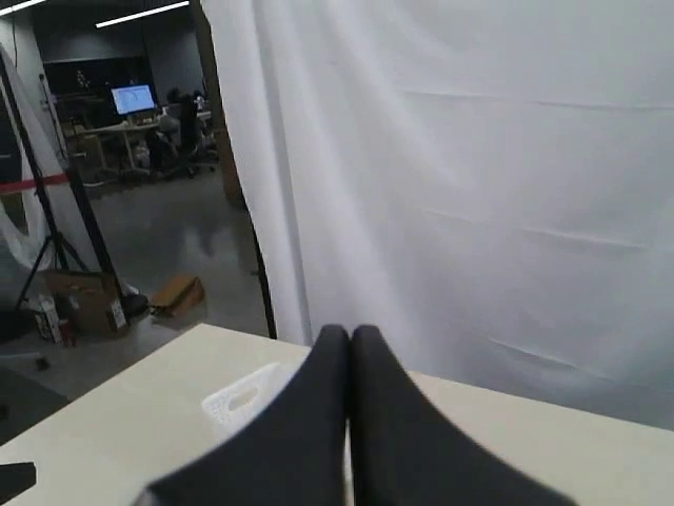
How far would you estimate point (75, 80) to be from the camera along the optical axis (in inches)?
178.64

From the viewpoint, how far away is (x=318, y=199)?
1.11 metres

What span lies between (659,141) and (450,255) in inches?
18.41

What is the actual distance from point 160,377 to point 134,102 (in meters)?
4.26

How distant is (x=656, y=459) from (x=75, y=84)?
495.0 cm

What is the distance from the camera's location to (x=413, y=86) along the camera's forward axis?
41.58 inches

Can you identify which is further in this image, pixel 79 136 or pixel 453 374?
pixel 79 136

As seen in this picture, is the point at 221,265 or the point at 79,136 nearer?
the point at 221,265

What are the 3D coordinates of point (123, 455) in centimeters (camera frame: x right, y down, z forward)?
(-34.0, 35.7, 84.0)

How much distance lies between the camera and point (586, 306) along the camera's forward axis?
3.558ft

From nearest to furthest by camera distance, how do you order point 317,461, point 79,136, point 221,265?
point 317,461, point 221,265, point 79,136

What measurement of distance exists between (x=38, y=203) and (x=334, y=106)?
2344 mm

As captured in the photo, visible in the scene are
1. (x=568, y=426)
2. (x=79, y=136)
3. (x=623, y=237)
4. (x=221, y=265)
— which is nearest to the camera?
(x=568, y=426)

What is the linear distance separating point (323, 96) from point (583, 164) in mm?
517

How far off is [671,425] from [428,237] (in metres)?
0.61

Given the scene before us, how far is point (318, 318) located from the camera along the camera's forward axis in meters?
1.23

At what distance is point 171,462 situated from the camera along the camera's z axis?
813 millimetres

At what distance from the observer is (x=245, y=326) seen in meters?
2.69

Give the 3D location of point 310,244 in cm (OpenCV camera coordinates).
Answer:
(-5.8, 2.5, 116.6)

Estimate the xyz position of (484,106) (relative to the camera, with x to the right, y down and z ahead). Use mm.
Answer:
(291, -246, 1019)

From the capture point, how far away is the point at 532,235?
108.6cm

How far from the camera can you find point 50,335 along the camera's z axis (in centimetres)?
284.9

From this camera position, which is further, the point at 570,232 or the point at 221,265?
the point at 221,265
